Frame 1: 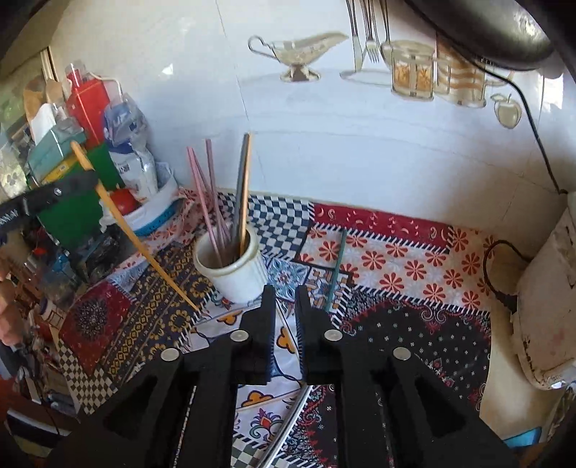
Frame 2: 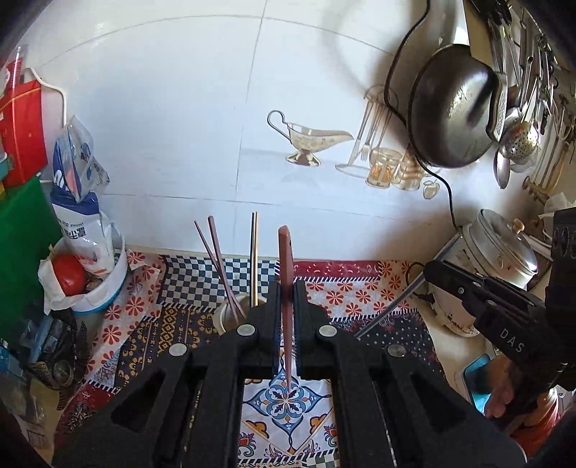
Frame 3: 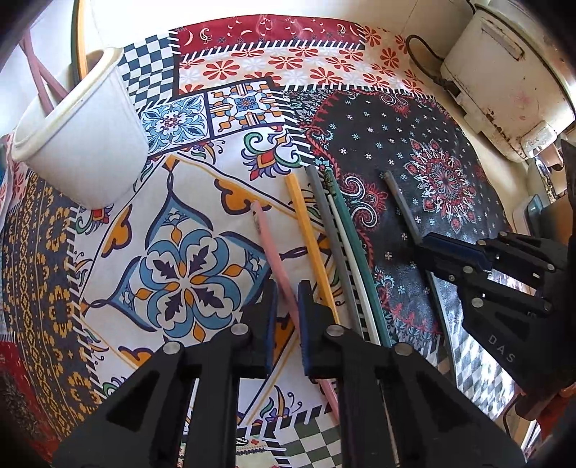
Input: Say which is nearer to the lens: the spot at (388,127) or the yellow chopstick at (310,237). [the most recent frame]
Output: yellow chopstick at (310,237)
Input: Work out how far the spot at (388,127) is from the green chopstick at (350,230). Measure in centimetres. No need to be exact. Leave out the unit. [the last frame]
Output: 13
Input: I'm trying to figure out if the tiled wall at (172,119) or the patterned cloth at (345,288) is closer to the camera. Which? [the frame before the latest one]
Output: tiled wall
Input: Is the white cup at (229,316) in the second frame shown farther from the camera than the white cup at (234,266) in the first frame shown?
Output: yep
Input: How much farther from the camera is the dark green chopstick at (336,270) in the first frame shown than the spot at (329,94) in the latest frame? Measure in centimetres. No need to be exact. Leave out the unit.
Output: 14
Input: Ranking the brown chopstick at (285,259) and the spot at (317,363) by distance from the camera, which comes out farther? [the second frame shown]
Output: brown chopstick at (285,259)
